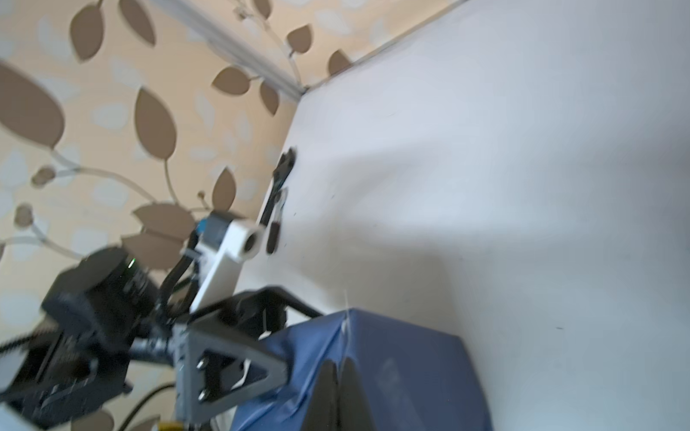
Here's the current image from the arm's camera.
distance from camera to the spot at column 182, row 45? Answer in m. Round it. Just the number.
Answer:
0.68
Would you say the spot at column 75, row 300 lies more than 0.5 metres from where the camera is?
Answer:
no
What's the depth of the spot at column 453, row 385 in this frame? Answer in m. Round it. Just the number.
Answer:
0.21
